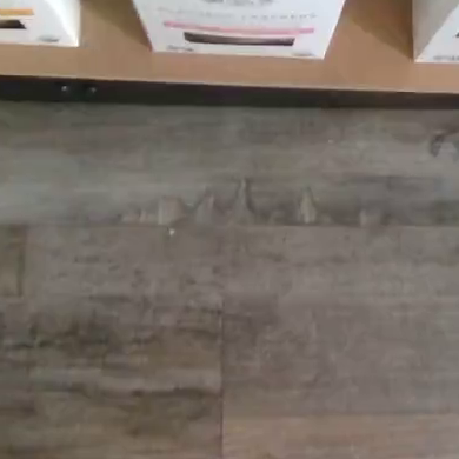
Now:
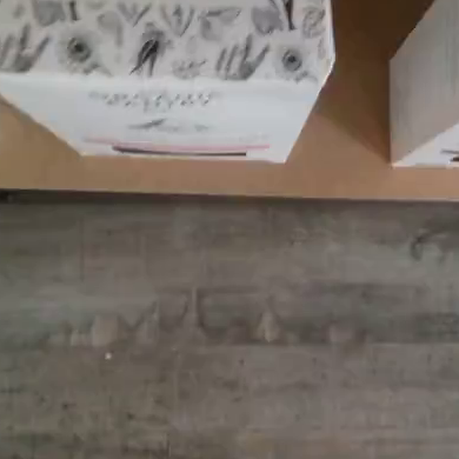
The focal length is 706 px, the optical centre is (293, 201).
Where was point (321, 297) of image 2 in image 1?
[352, 186]
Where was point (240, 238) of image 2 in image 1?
[282, 135]
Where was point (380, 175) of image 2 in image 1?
[405, 69]
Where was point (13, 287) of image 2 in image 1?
[91, 174]
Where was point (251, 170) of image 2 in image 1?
[294, 66]
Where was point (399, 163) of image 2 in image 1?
[421, 57]
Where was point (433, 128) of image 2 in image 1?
[450, 6]
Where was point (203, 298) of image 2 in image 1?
[250, 185]
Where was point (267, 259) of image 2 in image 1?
[305, 153]
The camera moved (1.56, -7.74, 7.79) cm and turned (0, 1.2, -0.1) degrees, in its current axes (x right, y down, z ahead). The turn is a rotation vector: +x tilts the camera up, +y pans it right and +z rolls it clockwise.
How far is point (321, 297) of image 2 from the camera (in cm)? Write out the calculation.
Match in image 1: (352, 186)
Lens distortion: small
Corrected for the turn = (352, 186) rotated by (0, -1.2, 0.1) degrees = (337, 186)
Disparity in y = 186 − 297 = -111 px
Pixels from centre = 186 − 201 = -15 px
Depth = (focal length × move down − pixels from centre × move ahead) ÷ disparity = (706 × (-7.74) − (-15) × 7.79) ÷ (-111) = (-5464.44 − (-116.85)) ÷ (-111) = -5347.59 ÷ (-111) = 48.2 cm
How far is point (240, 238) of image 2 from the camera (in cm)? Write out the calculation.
Match in image 1: (282, 135)
Lens distortion: small
Corrected for the turn = (282, 135) rotated by (0, -1.2, 0.1) degrees = (267, 135)
Disparity in y = 135 − 238 = -103 px
Pixels from centre = 135 − 201 = -66 px
Depth = (focal length × move down − pixels from centre × move ahead) ÷ disparity = (706 × (-7.74) − (-66) × 7.79) ÷ (-103) = (-5464.44 − (-514.14)) ÷ (-103) = -4950.3 ÷ (-103) = 48.1 cm
